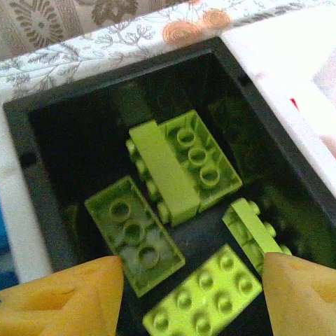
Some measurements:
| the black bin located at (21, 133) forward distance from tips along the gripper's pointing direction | 47 mm |
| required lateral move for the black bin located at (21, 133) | left |
